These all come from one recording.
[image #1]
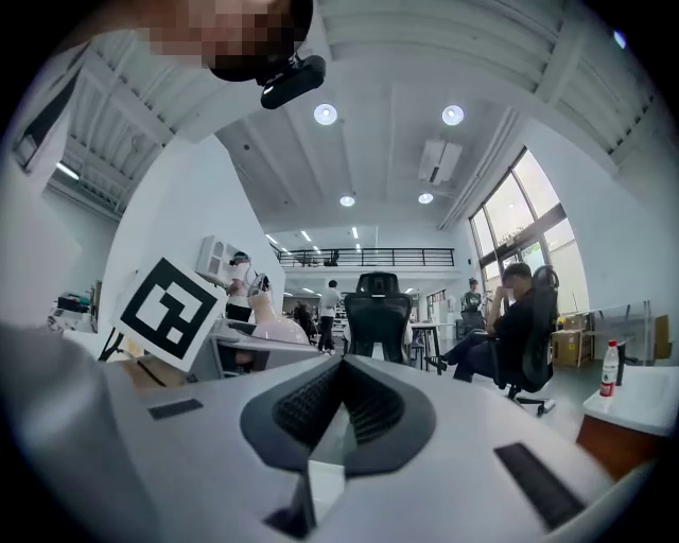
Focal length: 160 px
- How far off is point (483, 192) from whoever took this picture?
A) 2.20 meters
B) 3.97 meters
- B
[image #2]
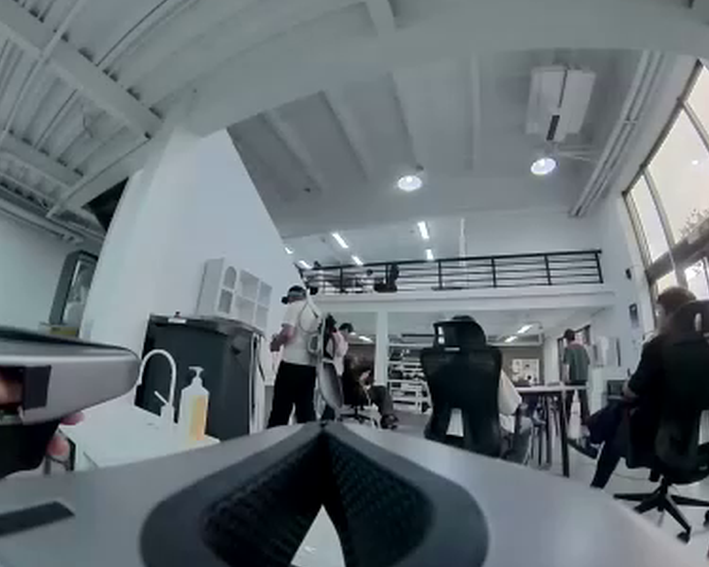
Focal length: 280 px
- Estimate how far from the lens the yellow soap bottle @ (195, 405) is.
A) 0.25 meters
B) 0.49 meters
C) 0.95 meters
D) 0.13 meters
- C
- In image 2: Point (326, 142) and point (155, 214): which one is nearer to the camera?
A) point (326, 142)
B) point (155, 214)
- B
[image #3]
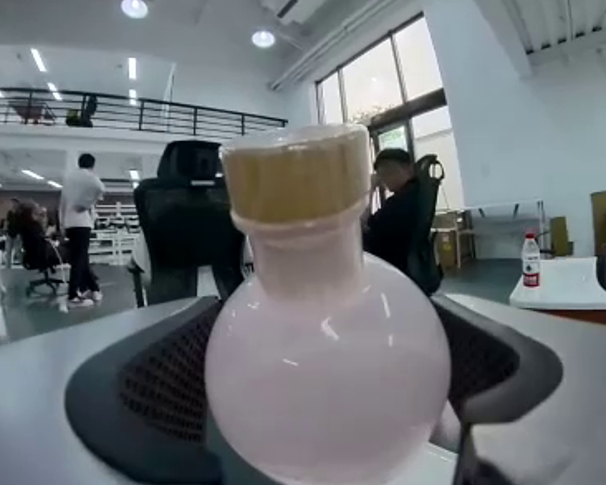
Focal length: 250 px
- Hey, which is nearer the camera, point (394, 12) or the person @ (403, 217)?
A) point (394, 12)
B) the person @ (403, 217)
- B
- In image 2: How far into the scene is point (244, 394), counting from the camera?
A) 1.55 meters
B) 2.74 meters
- A
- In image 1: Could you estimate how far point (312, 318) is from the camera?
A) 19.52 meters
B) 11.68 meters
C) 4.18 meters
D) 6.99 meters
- C
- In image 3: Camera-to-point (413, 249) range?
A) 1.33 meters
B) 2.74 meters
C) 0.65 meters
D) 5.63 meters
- A
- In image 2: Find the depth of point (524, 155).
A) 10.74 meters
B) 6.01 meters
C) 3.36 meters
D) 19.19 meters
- B
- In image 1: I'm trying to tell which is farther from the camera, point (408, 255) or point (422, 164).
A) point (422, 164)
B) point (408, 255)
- B
